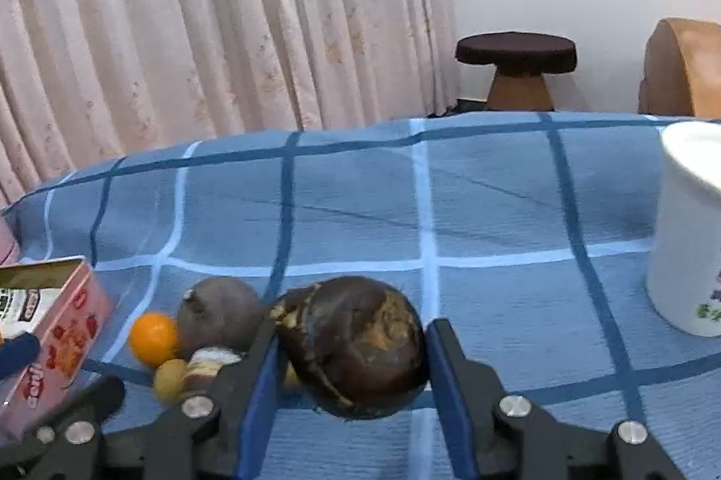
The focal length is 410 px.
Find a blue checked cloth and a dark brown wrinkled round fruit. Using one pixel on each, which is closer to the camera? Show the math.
Blue checked cloth: at (515, 227), depth: about 26.5 cm
Dark brown wrinkled round fruit: at (352, 337), depth: about 10.3 cm
Depths: 10.3 < 26.5
Closer: dark brown wrinkled round fruit
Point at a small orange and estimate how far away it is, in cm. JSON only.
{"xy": [153, 335], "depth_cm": 21.1}
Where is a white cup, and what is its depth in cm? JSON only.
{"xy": [702, 233], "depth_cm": 14.1}
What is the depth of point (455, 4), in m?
2.176
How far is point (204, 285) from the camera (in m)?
0.212
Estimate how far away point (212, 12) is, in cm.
114.0
